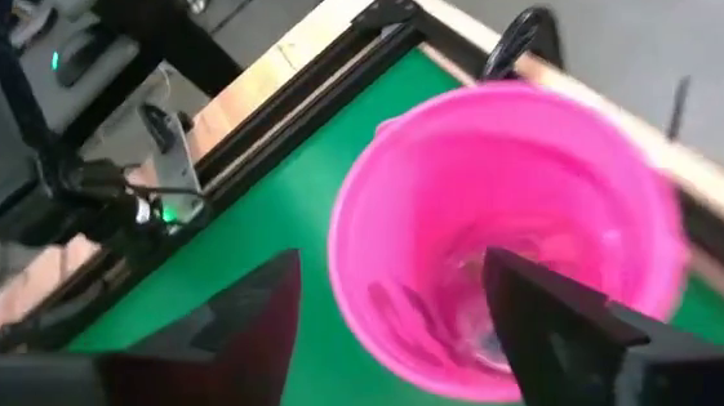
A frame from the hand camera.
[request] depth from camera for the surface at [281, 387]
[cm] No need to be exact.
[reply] 9
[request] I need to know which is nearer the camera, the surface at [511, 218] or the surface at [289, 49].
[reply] surface at [511, 218]
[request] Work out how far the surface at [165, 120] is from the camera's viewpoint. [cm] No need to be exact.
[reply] 53
